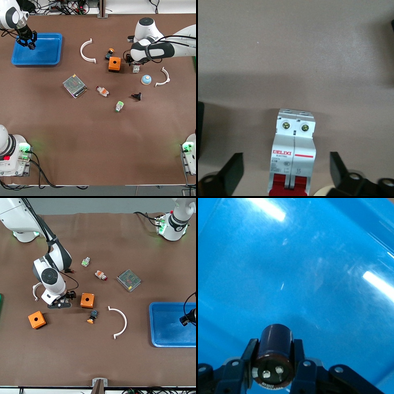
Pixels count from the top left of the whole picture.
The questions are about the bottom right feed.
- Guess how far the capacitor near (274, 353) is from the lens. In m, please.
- 0.123 m
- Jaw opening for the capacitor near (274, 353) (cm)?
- 2.7 cm
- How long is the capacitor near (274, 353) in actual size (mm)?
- 50 mm
